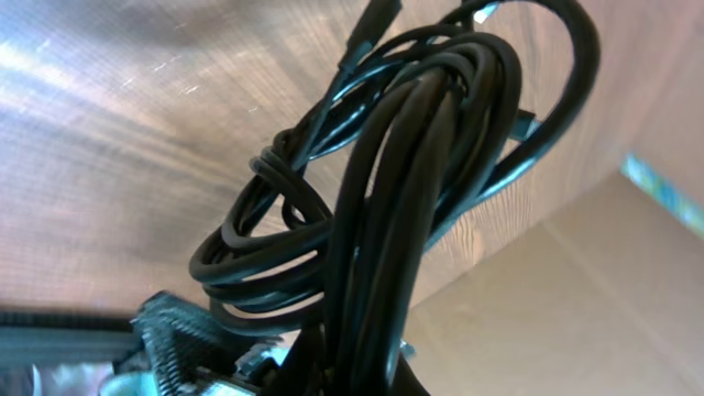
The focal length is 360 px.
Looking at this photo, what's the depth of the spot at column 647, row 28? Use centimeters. Somewhere near 41.0 cm.
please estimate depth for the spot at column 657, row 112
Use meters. 0.641 m.
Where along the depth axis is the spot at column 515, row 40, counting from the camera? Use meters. 0.318 m from the camera.
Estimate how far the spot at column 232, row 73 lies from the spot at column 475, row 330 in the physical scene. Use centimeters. Approximately 82.3 cm.
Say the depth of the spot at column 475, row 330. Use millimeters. It's 845 mm away.
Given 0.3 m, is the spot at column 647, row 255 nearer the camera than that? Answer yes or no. No
